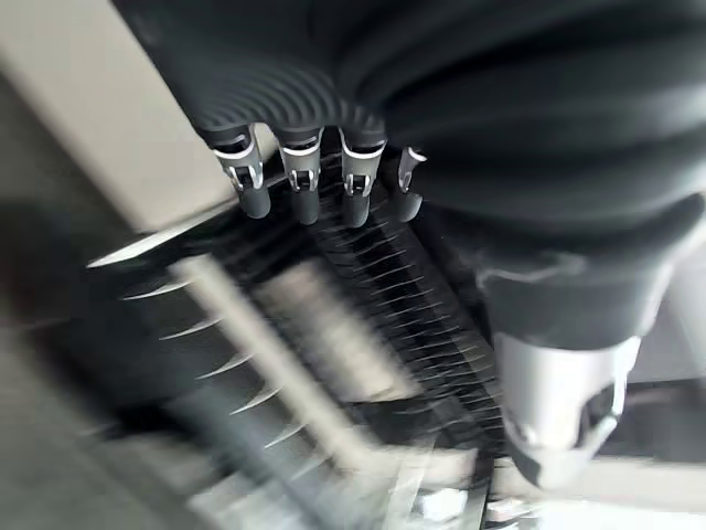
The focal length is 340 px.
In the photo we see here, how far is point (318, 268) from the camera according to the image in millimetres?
476

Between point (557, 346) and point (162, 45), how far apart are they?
92 mm

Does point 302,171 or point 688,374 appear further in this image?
point 688,374

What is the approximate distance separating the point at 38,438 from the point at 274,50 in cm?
69.2

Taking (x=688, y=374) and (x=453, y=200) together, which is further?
(x=688, y=374)

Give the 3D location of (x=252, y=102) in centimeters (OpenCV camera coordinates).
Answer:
(-2.4, -4.0, 7.6)

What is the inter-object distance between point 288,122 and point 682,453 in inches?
20.57

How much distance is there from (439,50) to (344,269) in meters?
0.412

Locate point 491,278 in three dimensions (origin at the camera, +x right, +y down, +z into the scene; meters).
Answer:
(0.025, -0.001, 0.064)

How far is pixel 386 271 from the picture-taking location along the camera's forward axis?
439mm

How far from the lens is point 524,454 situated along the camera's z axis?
8.7cm

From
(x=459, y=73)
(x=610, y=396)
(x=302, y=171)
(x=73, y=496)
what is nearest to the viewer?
(x=459, y=73)

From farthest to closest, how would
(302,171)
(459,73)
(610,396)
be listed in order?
(302,171) → (610,396) → (459,73)

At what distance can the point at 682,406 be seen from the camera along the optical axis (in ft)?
1.101

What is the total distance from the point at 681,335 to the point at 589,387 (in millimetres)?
299

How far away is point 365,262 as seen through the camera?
0.443 m

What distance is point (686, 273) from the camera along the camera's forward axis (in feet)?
0.811

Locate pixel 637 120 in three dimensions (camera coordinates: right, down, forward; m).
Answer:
(0.034, -0.020, 0.042)

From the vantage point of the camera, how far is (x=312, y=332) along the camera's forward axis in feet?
1.829

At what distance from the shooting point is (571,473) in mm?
84

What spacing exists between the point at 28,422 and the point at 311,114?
680 mm

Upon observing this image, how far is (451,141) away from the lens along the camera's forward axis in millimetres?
57

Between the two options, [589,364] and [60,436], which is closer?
[589,364]
